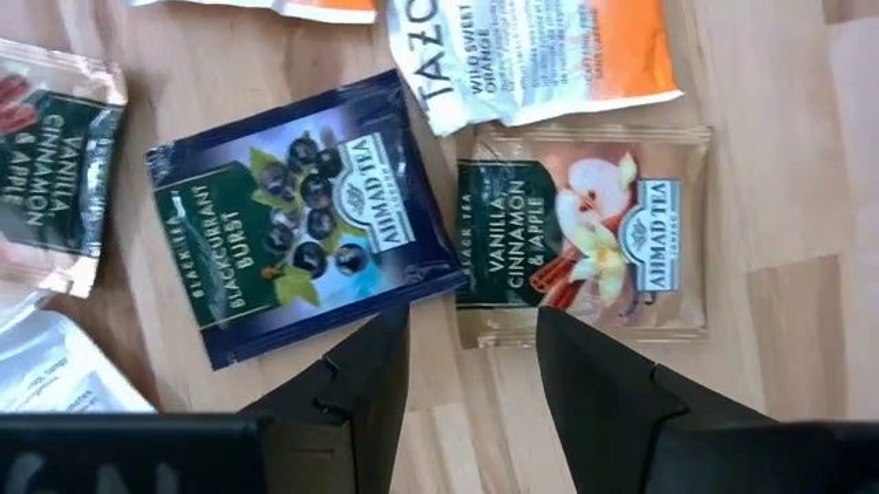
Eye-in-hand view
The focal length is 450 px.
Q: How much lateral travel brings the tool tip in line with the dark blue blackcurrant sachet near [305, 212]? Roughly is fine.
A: To be in line with the dark blue blackcurrant sachet near [305, 212], the fingertips should slide 5 cm left.
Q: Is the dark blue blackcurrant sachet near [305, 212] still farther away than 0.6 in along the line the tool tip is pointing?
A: Yes
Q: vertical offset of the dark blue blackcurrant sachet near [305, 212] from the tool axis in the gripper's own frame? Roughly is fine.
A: For the arm to point straight at the dark blue blackcurrant sachet near [305, 212], its up/down shift in gripper coordinates is 2 cm up.
